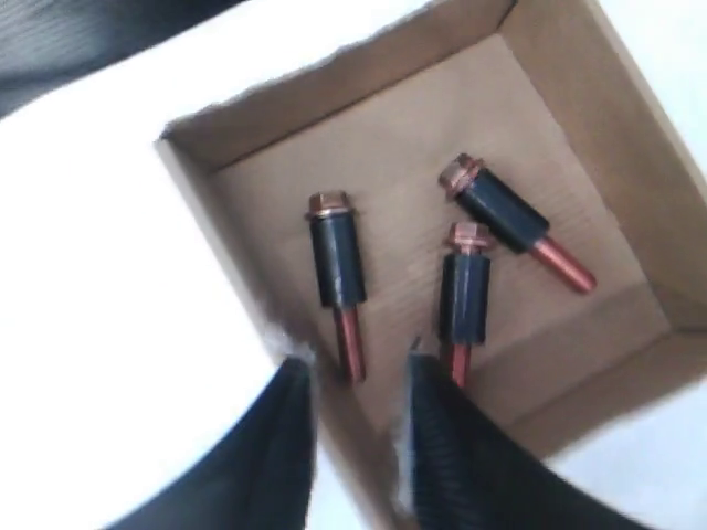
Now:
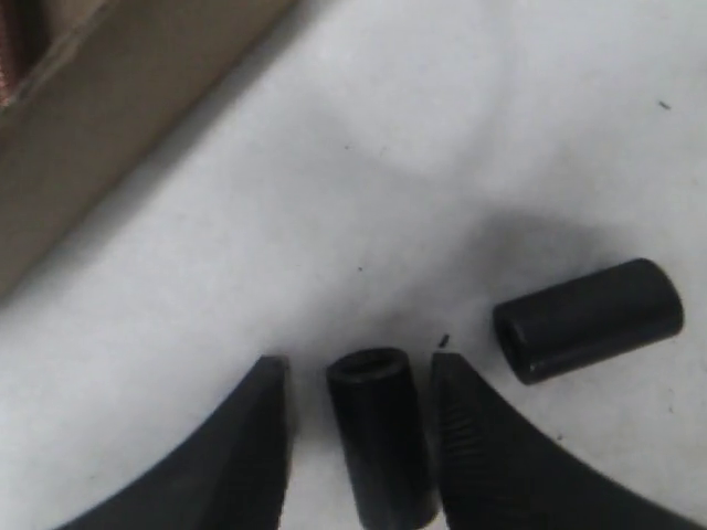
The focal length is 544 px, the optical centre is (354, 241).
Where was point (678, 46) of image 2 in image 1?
out of view
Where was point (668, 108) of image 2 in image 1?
out of view
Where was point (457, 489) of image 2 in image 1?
on the gripper
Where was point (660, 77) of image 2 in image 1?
out of view
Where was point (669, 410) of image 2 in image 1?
out of view
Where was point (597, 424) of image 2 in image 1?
out of view
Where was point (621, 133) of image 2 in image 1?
out of view
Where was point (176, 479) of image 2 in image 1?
on the gripper
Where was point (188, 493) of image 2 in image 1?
on the gripper
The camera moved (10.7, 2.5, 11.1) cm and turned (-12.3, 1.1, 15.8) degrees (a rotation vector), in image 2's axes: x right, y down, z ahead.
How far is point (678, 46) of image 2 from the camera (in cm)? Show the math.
In image 1: out of view, so can't triangulate
Depth ≈ 11.7 cm
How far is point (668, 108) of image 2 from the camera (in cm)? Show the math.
In image 1: out of view, so can't triangulate
Depth ≈ 11.8 cm
